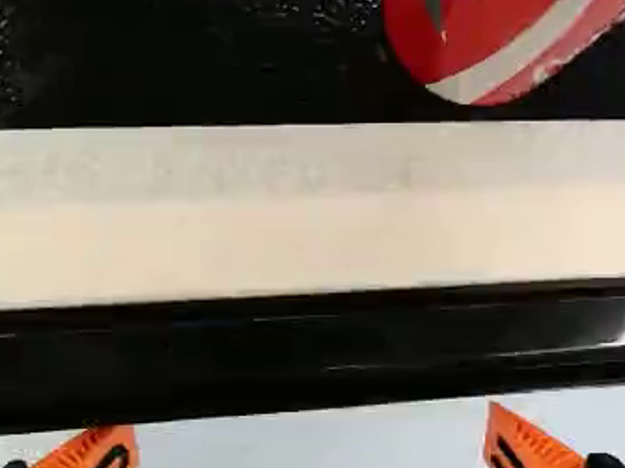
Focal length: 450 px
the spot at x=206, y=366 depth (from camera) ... 0.134 metres
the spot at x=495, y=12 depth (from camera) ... 0.105 metres
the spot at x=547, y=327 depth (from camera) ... 0.145 metres
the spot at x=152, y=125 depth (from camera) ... 0.137 metres
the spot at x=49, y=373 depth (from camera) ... 0.129 metres
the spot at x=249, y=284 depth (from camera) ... 0.131 metres
